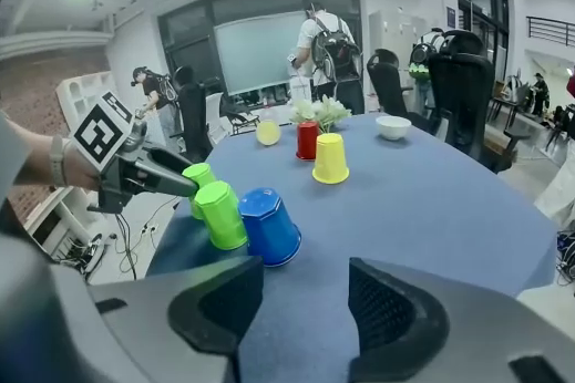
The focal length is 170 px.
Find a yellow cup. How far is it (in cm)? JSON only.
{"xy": [331, 169], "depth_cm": 30.9}
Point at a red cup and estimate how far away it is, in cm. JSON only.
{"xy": [306, 128], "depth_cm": 37.1}
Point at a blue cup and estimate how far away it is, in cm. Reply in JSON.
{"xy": [275, 237], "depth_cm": 17.8}
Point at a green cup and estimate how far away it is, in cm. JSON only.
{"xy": [217, 203], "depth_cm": 19.1}
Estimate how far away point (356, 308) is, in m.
0.080
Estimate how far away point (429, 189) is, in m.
0.266
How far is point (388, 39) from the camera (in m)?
1.977
